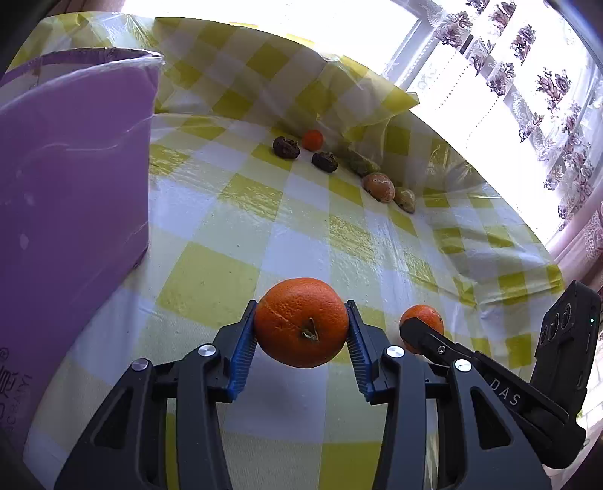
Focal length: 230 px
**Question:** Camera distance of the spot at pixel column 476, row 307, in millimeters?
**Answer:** 297 millimeters

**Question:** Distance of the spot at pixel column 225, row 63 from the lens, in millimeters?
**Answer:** 291 millimeters

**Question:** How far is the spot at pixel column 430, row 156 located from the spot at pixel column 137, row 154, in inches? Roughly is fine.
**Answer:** 20 inches

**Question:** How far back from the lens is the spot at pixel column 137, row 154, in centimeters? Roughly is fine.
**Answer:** 8 centimeters

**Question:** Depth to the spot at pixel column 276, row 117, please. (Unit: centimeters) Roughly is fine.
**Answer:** 37 centimeters

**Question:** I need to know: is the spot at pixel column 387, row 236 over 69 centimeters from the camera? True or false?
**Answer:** false

